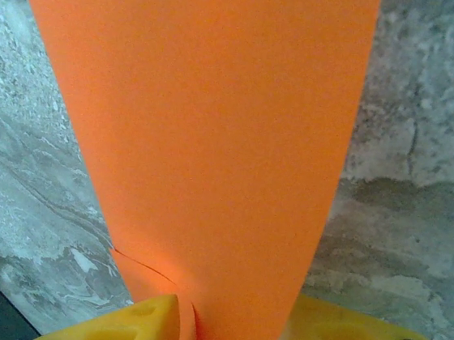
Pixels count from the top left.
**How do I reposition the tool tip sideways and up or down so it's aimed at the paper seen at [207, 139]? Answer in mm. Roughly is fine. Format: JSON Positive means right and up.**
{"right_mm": -5, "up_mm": 50}

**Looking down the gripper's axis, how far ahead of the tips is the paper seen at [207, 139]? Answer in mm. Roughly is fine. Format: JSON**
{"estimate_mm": 6}

